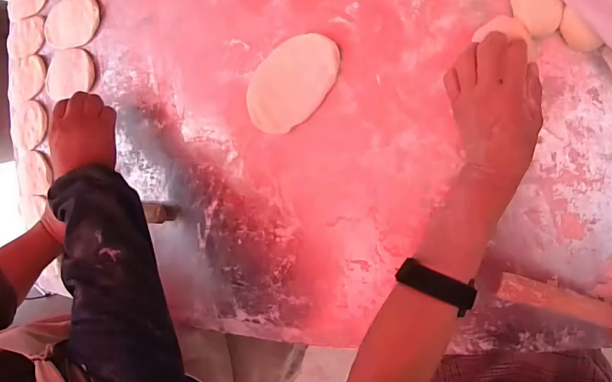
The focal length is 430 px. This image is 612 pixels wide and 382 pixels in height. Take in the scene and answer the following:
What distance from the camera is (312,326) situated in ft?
1.727

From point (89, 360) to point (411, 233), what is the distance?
0.356 metres

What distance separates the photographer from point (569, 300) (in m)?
0.345

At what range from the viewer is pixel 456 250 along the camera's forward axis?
1.122 ft

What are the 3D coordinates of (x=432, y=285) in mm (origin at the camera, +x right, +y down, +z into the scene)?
(103, 79, 340)

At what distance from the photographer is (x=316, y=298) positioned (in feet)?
1.694

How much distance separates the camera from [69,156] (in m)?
0.478

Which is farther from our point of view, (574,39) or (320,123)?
(320,123)

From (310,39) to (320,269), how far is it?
26.2cm

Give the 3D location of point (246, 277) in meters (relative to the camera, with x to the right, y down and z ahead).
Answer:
(-0.080, 0.111, 0.550)

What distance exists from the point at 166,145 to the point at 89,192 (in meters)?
0.155

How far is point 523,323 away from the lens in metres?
0.426

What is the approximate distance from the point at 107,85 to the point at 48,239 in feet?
0.855

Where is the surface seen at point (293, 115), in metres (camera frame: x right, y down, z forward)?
(-0.014, -0.085, 0.481)

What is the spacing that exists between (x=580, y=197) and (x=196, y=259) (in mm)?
486

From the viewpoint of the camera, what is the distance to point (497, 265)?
428mm

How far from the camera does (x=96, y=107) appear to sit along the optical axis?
516mm

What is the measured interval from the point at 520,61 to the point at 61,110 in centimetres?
54.0

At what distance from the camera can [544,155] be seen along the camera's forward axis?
15.61 inches
